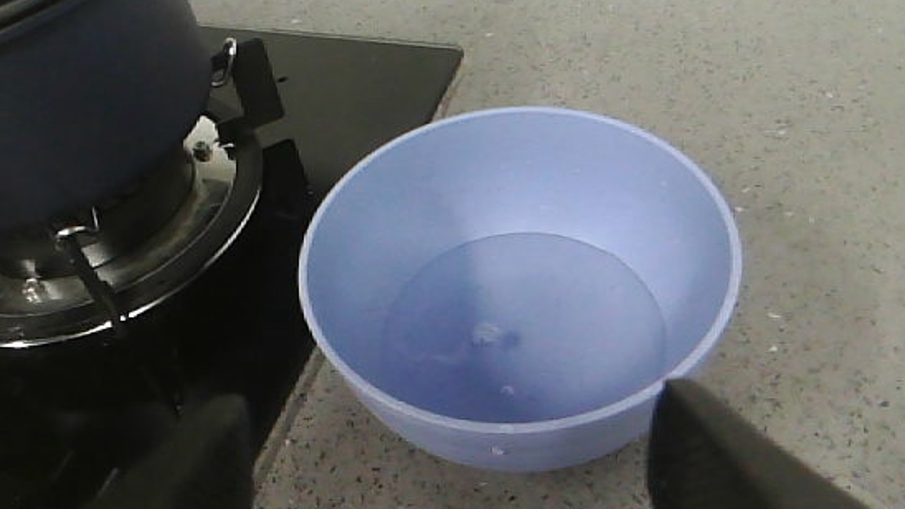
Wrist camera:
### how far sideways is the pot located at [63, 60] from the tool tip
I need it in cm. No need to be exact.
Should be 13 centimetres to the left.

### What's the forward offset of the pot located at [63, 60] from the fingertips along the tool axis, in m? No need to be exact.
Around 0.19 metres forward.

